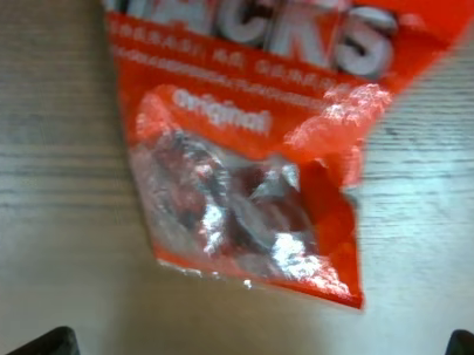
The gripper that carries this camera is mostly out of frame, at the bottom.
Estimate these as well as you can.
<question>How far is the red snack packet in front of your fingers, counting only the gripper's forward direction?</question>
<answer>84 millimetres</answer>
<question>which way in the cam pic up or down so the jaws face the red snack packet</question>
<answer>up</answer>
